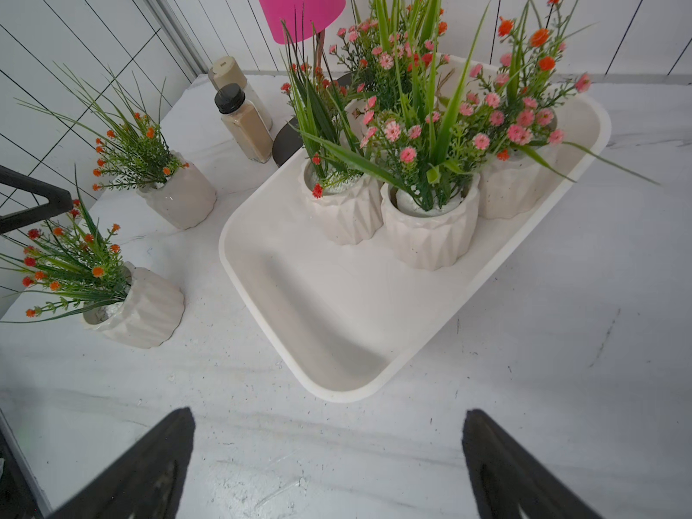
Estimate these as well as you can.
Distance from the fingertips to the storage box near (328, 314): 9.3 inches.
